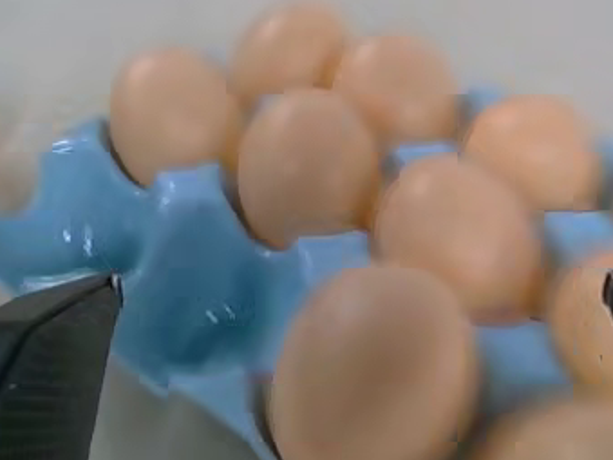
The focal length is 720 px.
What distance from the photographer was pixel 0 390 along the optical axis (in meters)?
0.066

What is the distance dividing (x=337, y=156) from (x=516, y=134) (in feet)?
0.183

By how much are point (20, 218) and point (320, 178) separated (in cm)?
8.1

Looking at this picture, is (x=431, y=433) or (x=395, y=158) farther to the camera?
(x=395, y=158)

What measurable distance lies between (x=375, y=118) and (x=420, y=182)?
44 mm

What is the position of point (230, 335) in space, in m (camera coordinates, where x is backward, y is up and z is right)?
(-0.181, -0.027, -0.019)

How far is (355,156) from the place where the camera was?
19.4 cm

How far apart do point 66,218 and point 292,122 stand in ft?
0.221

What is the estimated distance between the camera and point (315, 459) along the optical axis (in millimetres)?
129

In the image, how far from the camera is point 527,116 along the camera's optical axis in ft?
0.687

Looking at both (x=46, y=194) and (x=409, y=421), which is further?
(x=46, y=194)

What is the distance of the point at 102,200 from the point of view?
200 mm

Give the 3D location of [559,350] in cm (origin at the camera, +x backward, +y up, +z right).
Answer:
(-15.0, -2.6, 5.4)

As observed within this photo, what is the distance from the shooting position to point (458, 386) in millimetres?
131

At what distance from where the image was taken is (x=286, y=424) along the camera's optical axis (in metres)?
0.134

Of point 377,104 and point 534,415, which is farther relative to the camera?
point 377,104

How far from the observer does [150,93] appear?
0.207m

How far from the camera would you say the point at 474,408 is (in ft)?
0.447

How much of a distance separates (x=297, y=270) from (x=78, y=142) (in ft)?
0.248

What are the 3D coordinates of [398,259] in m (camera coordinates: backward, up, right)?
(-0.169, -0.007, 0.022)

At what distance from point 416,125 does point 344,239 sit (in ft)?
0.178
